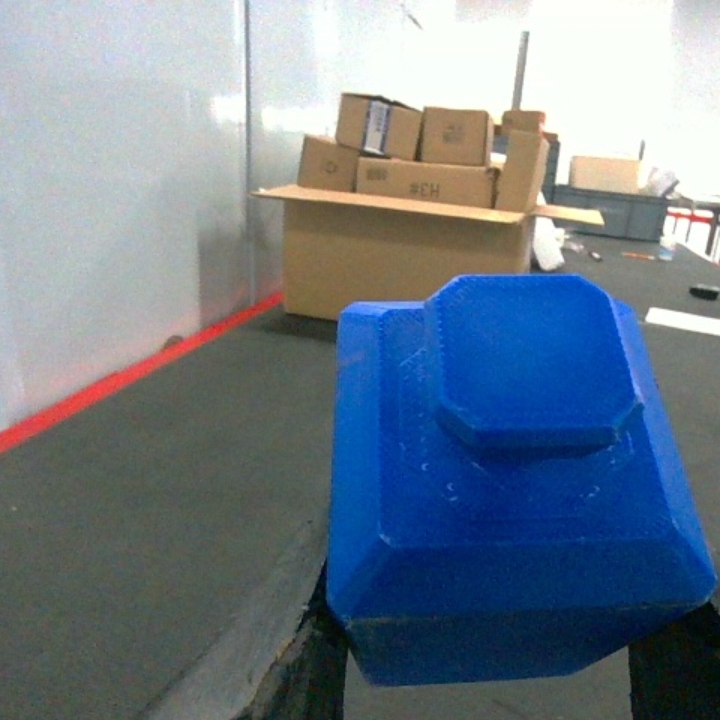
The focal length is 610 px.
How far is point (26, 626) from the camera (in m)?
0.434
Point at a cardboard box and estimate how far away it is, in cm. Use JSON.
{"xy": [381, 126], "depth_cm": 112.3}
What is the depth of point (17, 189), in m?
0.687
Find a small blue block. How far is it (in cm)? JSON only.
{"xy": [518, 533], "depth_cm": 6.8}
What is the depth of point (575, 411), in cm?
6.9
